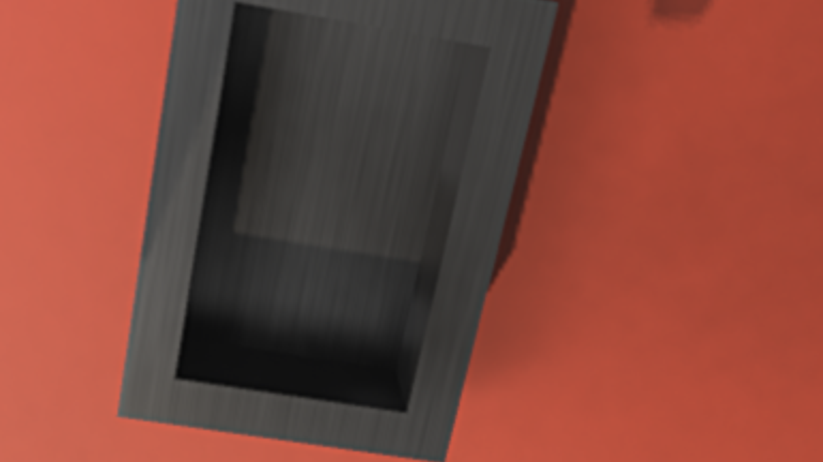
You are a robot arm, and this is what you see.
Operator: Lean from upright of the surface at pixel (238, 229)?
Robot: Roughly 90°.
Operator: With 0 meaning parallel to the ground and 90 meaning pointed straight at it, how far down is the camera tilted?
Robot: Roughly 70°.
